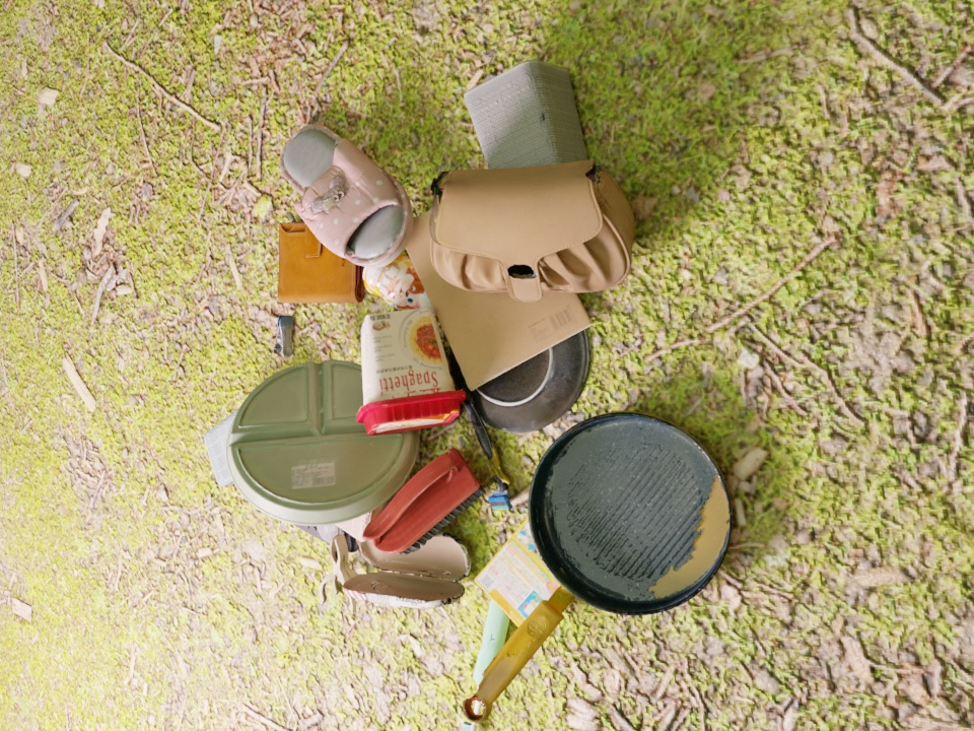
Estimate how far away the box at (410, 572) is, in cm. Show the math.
Edge pixels: (333, 570), (469, 571)
Actual size across the view ≈ 16.1 cm
Apparent size = √((469 - 333)² + (571 - 570)²) = 136 px
Focal length ≈ 930 px
Depth = focal length × actual size / apparent size = 930 × 16.1 / 136 = 110.1 cm
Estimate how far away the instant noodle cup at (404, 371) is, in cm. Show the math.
Edge pixels: (413, 308), (413, 430)
Actual size across the view ≈ 13.6 cm
Apparent size = 430 - 308 = 122 px
Depth = focal length × actual size / apparent size = 930 × 13.6 / 122 = 103.7 cm
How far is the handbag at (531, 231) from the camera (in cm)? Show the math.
Edge pixels: (430, 239), (635, 224)
Actual size across the view ≈ 20.3 cm
Apparent size = √((635 - 430)² + (239 - 224)²) = 206 px
Depth = focal length × actual size / apparent size = 930 × 20.3 / 206 = 91.6 cm
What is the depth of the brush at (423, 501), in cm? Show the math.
Edge pixels: (374, 547), (467, 465)
Actual size across the view ≈ 14.2 cm
Apparent size = √((467 - 374)² + (547 - 465)²) = 124 px
Depth = focal length × actual size / apparent size = 930 × 14.2 / 124 = 106.5 cm
